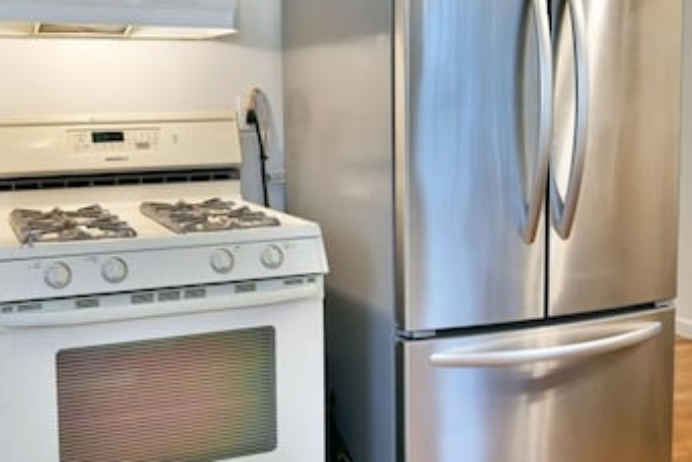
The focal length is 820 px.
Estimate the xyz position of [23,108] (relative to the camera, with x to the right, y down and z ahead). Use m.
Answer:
(-0.98, -0.37, 2.38)

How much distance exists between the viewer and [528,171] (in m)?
2.09

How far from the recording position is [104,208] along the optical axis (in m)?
2.32

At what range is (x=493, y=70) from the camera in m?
2.03

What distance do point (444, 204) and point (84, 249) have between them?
864 mm

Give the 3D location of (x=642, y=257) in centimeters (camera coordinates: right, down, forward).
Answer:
(79, 7, 232)

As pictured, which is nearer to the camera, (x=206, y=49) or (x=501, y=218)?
(x=501, y=218)

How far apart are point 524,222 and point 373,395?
61cm

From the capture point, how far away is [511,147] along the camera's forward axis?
207 cm

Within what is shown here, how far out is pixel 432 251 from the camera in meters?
2.04

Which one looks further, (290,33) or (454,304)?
(290,33)

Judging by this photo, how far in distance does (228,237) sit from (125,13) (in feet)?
2.10

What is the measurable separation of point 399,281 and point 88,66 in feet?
3.90

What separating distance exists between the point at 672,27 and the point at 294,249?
3.89 ft

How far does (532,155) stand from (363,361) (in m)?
0.71

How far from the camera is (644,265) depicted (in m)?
2.32

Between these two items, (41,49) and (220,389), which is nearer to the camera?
(220,389)

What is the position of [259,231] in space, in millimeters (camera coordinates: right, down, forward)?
(-212, -1, 1988)

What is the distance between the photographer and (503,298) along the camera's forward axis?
2.13m

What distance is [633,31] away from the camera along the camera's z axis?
2.21 meters

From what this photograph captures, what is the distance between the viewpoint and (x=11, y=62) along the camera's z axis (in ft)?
7.70
